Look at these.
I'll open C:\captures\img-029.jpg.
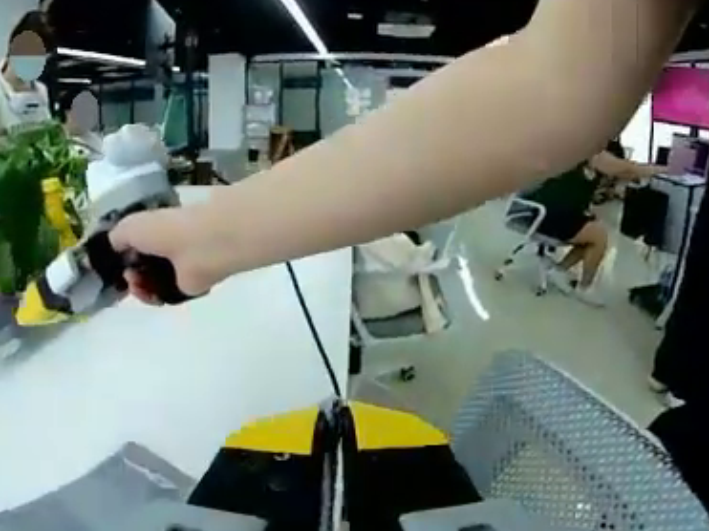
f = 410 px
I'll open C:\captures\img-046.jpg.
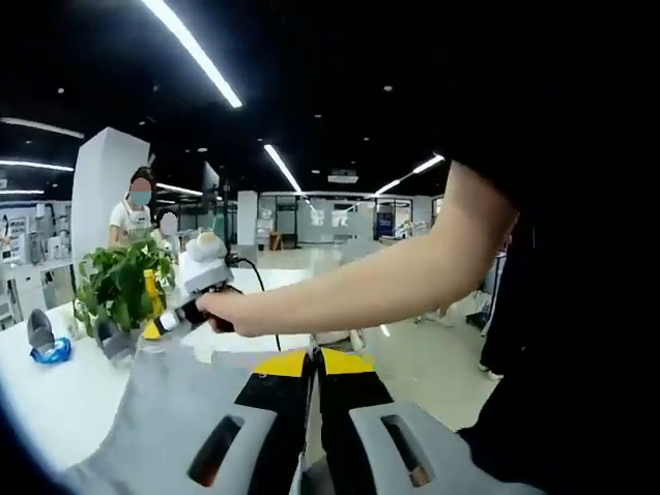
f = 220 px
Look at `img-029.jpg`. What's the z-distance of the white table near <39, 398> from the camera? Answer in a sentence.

From where the picture was taken, the white table near <39, 398> is about 33.7 centimeters away.

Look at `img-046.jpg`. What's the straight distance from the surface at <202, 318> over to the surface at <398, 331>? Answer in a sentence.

The surface at <398, 331> lies at a distance from the surface at <202, 318> of about 235.9 centimeters.

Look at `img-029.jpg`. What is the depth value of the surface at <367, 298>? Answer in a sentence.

The camera sees the surface at <367, 298> at a depth of 102.4 centimeters.

